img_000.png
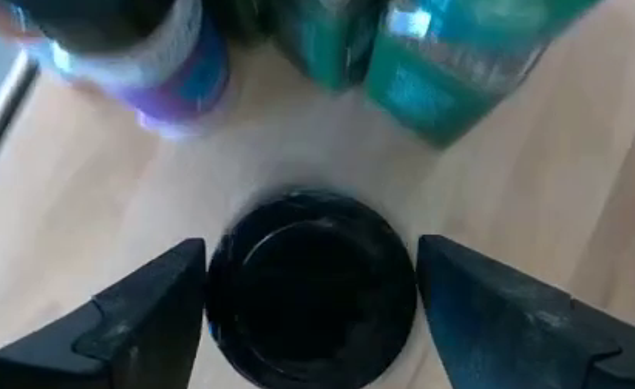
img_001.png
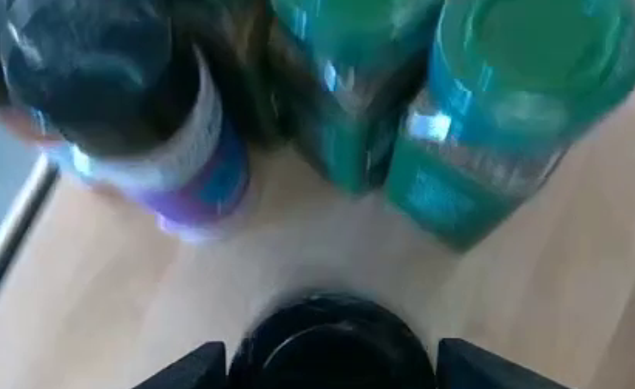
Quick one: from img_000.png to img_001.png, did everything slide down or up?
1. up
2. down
2

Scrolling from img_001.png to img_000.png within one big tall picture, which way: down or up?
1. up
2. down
2

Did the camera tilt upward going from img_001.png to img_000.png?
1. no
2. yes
1

